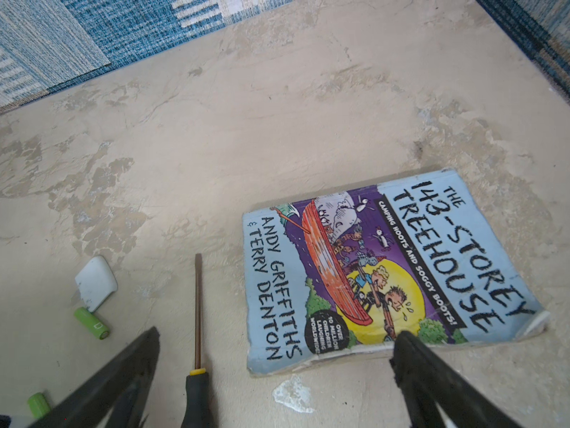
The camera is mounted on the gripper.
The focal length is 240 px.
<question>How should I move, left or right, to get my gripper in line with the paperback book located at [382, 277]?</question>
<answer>right</answer>
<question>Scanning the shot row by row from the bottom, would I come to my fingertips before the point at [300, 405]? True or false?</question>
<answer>False</answer>
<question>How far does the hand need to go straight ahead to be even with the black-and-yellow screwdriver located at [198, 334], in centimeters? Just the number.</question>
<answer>8.9</answer>
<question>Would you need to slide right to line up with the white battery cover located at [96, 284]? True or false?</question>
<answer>False</answer>
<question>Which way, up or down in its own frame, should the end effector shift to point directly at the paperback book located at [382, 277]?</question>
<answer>down</answer>
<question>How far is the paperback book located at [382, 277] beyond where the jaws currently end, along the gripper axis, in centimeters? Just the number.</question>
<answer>8.2</answer>
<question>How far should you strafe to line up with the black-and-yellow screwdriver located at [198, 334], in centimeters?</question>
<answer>7.0 left</answer>
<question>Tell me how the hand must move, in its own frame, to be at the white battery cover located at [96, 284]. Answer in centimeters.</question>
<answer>19.2 left, then 9.5 down, then 13.9 forward</answer>
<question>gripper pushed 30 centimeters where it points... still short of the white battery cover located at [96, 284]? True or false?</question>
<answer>False</answer>
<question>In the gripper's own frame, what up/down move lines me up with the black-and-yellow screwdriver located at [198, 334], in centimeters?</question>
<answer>10.6 down</answer>
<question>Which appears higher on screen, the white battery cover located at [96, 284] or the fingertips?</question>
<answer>The white battery cover located at [96, 284]</answer>
